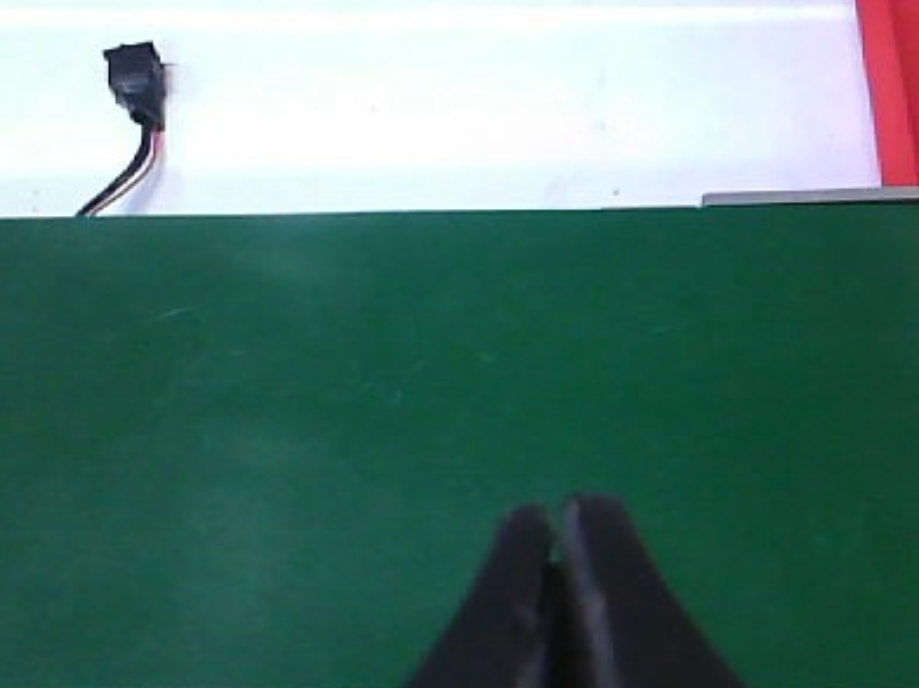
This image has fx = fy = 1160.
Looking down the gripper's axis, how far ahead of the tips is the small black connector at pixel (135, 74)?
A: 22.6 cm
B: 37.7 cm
B

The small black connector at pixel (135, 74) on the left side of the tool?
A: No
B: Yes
B

